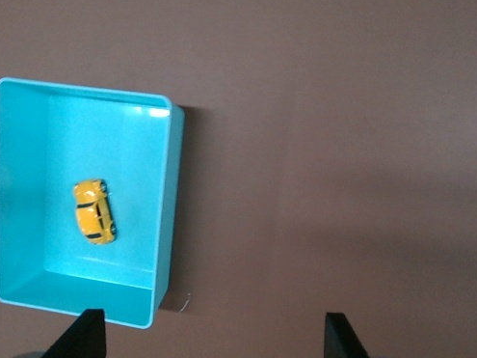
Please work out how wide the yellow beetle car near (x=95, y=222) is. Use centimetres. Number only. 5.0
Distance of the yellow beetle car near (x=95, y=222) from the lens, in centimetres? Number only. 57.7
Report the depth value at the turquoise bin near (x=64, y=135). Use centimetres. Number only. 59.6
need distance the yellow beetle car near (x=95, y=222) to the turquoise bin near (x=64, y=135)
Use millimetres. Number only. 151
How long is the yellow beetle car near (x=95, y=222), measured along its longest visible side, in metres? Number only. 0.102
